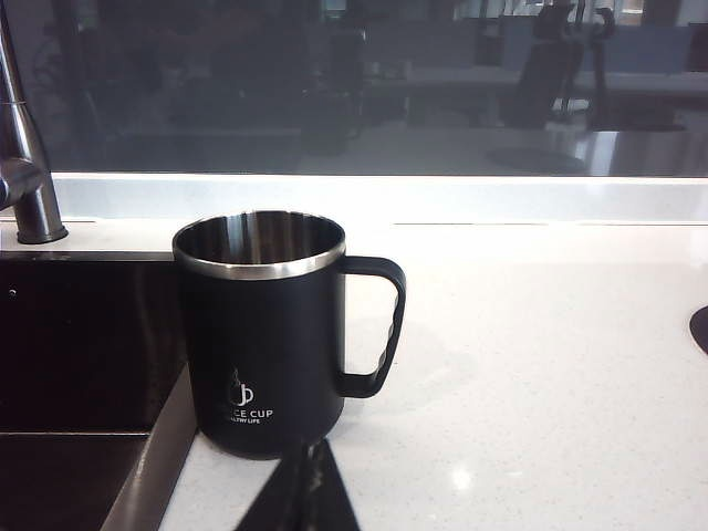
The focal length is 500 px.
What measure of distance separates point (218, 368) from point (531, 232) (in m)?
0.470

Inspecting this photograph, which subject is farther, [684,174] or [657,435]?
[684,174]

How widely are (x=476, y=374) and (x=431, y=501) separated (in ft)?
0.365

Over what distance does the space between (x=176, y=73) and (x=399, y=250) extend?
31.7 centimetres

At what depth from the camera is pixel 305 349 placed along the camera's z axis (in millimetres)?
236

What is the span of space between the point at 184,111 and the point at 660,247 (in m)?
0.563

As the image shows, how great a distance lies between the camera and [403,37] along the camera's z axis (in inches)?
22.06

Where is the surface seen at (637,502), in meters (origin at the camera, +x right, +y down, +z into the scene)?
(0.132, 0.113, 0.239)

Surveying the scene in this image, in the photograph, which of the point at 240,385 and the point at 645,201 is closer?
the point at 240,385

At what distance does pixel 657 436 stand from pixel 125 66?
59.5 cm

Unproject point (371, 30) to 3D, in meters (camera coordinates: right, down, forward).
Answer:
(0.012, -0.257, 0.556)

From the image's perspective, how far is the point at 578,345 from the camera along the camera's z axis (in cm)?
37.0

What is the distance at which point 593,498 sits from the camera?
241 mm

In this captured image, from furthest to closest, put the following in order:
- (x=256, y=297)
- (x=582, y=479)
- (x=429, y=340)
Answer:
(x=429, y=340), (x=582, y=479), (x=256, y=297)

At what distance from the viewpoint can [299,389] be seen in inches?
9.54

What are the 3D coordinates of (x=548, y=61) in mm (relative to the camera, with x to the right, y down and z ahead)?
(214, -231, 578)

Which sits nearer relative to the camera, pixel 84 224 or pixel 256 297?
pixel 256 297

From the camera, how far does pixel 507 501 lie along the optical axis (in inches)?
9.38

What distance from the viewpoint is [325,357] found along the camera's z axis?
0.248m

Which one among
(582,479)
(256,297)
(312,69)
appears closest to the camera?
(256,297)

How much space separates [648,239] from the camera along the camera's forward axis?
595 mm

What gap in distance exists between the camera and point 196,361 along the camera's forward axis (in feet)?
0.805

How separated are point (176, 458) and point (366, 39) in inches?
18.60
